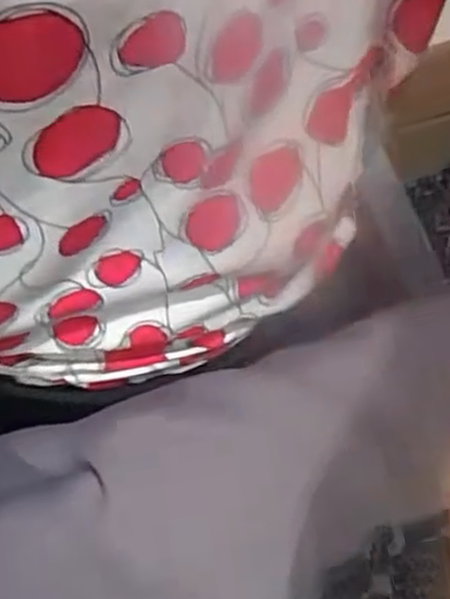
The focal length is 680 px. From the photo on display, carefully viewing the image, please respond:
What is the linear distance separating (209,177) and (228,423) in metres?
0.110

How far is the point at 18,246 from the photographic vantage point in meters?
0.279

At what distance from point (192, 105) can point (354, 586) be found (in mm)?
207

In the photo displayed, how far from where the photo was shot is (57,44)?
0.212m

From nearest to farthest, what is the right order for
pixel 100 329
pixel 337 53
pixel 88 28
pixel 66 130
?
1. pixel 88 28
2. pixel 66 130
3. pixel 337 53
4. pixel 100 329

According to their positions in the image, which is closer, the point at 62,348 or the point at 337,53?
the point at 337,53

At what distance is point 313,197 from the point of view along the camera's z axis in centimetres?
31.8

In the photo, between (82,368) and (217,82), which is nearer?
(217,82)

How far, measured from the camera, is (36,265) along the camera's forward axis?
289 mm

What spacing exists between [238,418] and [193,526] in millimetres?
53

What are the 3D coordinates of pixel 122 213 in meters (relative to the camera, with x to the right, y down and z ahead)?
(-0.041, -0.033, 0.289)

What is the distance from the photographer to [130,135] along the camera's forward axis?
25.5 cm

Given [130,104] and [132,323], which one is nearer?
[130,104]

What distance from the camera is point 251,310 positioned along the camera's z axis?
0.374 meters

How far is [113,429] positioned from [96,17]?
0.574 feet

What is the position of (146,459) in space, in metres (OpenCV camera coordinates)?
(-0.036, 0.074, 0.309)

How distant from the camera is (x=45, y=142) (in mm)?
243

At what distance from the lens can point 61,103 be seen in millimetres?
232

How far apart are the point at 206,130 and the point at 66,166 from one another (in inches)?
2.07

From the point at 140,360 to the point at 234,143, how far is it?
144mm

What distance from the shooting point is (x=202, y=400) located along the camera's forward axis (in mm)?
317

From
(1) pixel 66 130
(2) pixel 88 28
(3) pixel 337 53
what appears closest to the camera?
(2) pixel 88 28

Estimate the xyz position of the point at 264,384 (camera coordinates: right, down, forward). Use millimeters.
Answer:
(18, 40, 318)
